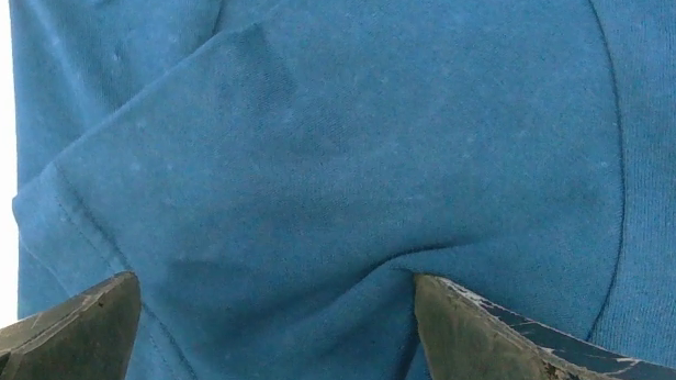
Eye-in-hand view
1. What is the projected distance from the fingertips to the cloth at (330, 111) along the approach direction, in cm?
3.2cm.
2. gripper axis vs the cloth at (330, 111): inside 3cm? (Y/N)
N.
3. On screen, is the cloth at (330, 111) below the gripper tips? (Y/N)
N.
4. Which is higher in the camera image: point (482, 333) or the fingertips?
The fingertips.
